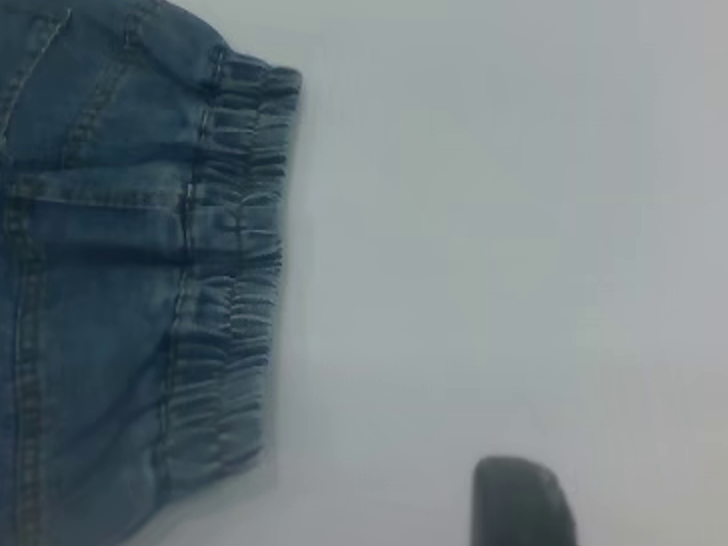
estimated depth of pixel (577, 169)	55.2 cm.
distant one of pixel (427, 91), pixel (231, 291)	Pixel (427, 91).
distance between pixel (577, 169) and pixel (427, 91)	8.2 cm.
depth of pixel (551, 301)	51.0 cm.
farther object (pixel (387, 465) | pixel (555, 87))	Pixel (555, 87).
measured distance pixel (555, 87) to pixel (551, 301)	12.3 cm.
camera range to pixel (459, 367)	49.2 cm.
